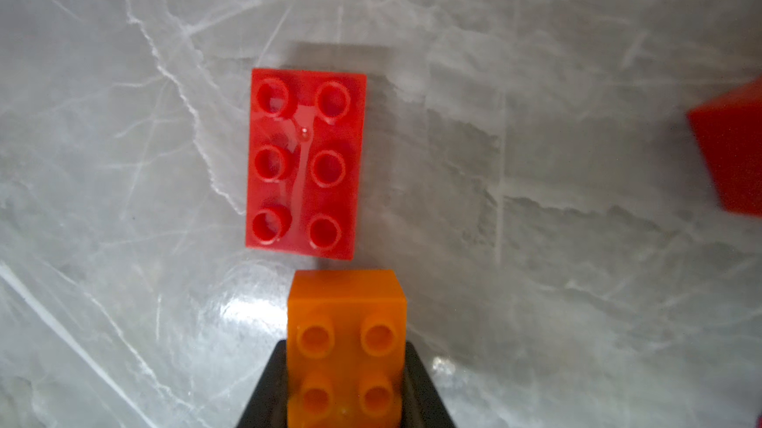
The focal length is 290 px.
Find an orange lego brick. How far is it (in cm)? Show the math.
Location: (348, 307)
Edge pixels: (287, 362), (404, 362)
Span in the image = 404 − 287 = 117 px
Real span ≈ 3.2 cm
Depth = focal length × real span / span in the image = 290 × 3.2 / 117 = 7.9 cm
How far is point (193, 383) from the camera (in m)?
0.115
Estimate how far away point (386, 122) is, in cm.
9.7
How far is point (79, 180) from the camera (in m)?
0.112
